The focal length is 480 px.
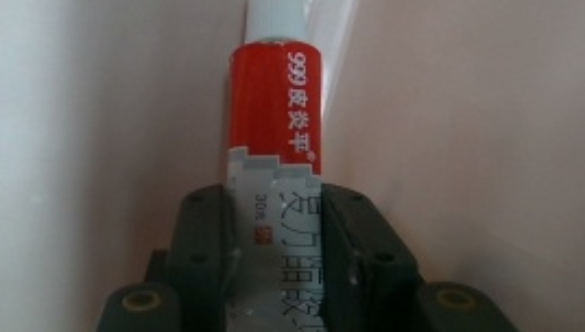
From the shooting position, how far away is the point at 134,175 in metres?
0.12

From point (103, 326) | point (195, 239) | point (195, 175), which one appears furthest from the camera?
point (195, 175)

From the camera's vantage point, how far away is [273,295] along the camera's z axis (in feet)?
0.31

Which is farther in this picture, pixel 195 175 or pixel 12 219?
pixel 195 175

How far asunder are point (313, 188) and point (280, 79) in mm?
23

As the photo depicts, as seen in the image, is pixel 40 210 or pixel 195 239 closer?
pixel 195 239

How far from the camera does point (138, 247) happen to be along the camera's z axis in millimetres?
123

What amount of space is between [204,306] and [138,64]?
0.07 meters

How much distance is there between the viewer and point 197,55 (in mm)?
122

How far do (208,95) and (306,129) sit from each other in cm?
3.8

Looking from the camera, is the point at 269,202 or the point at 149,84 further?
the point at 149,84

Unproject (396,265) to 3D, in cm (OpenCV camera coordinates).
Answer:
(1.6, 1.6, 7.7)

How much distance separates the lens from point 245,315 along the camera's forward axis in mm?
93

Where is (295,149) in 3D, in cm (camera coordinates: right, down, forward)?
(0.0, -0.3, 9.8)

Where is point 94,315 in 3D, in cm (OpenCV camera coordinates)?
(-5.3, 4.0, 11.9)

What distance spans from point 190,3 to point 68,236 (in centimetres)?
6.7

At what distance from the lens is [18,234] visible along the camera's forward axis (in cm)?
10.8

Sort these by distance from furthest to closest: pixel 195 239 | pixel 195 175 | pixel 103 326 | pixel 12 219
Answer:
pixel 195 175, pixel 12 219, pixel 195 239, pixel 103 326

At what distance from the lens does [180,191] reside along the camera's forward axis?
4.98 inches

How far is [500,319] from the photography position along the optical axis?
7.0 centimetres

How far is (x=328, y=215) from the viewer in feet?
0.32

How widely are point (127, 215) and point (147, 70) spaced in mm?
38
